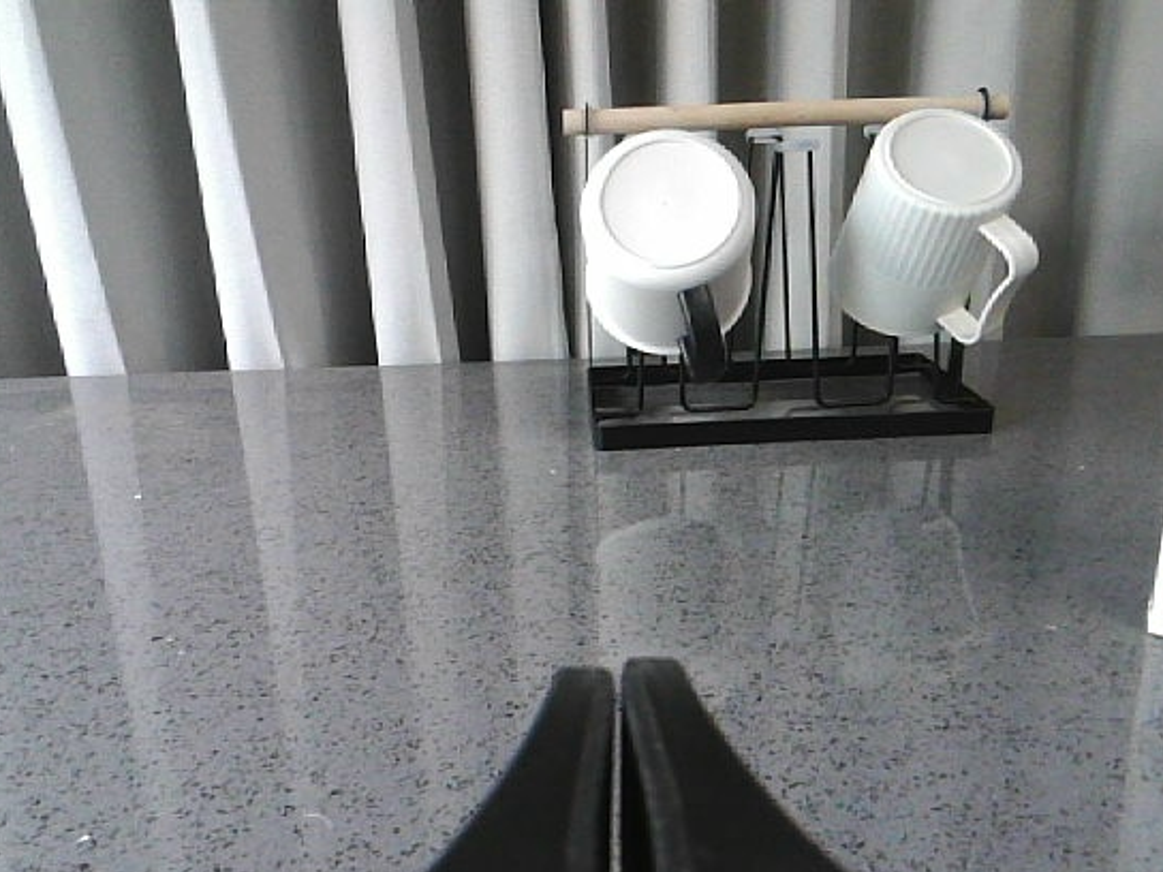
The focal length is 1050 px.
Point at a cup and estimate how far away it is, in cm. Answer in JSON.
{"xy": [926, 219], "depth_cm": 53.0}
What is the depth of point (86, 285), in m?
0.750
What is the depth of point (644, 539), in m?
0.475
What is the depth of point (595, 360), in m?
0.787
